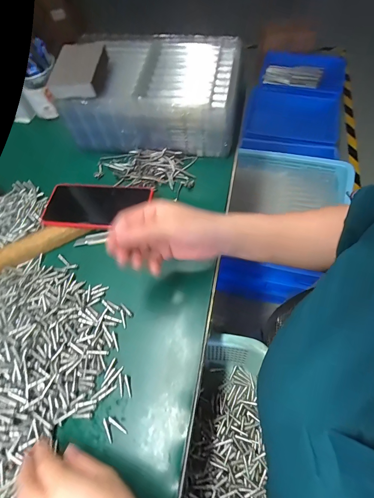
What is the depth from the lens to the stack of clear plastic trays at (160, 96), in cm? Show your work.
Edges: (55, 100), (236, 108)
Actual size across the view ≈ 31.0 cm
Size in the image = sqrt((236 - 55)^2 + (108 - 100)^2) = 181 px
Focal length ≈ 290 px
Depth = focal length * actual size / size in the image = 290 * 31.0 / 181 = 49.7 cm
